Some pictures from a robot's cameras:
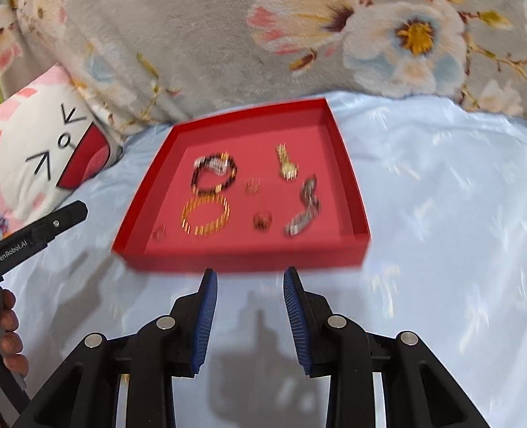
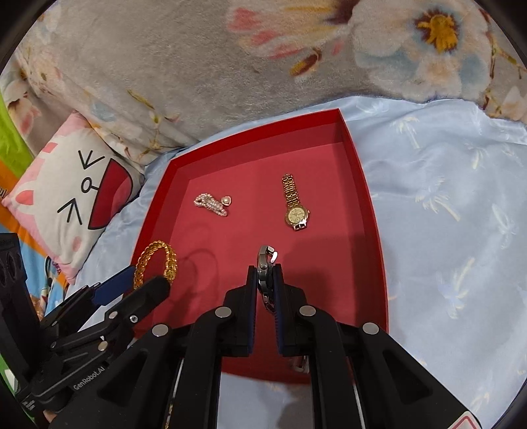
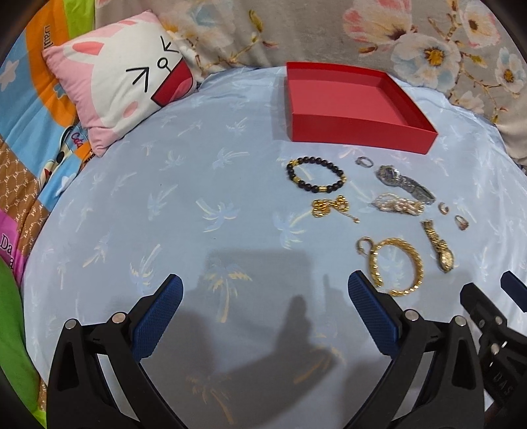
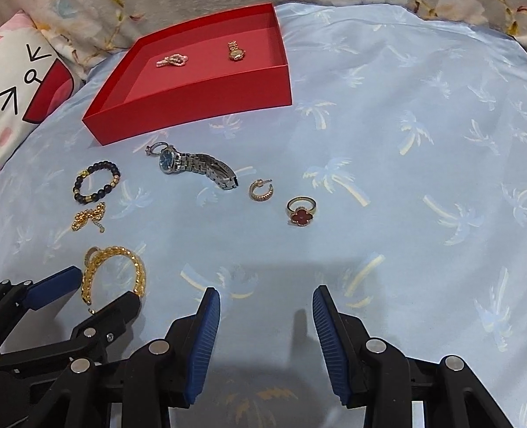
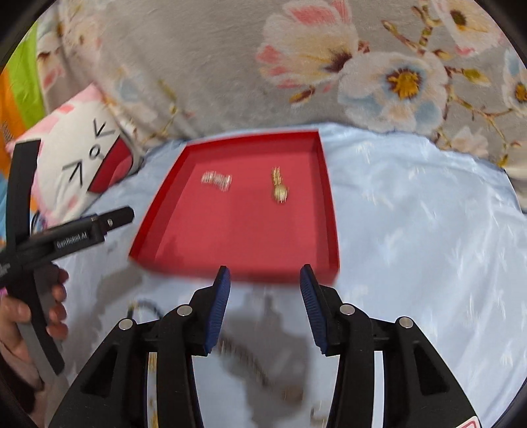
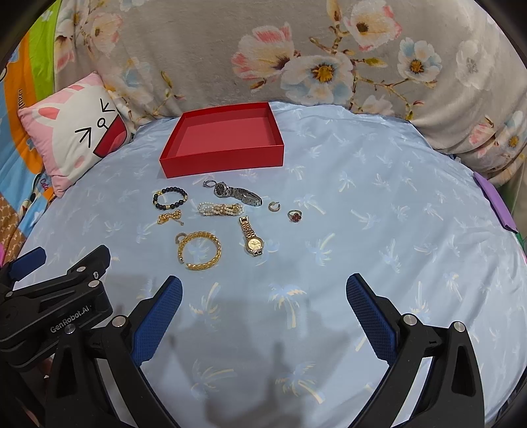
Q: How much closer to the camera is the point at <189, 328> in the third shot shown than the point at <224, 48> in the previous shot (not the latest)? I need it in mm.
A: 122
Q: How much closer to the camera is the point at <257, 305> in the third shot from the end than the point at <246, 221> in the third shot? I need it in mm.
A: 46
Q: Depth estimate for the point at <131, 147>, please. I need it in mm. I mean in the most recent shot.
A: 485
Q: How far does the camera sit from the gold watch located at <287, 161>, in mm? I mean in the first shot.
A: 307
